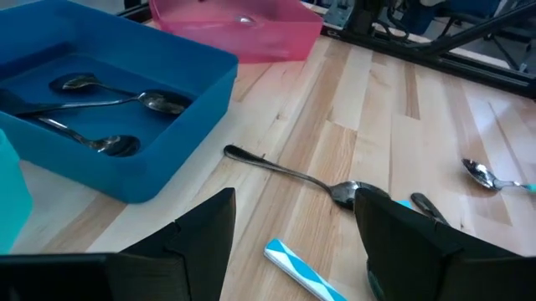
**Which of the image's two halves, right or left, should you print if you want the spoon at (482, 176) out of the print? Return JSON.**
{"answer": "left"}

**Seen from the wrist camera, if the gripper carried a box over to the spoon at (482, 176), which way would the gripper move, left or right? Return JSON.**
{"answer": "right"}

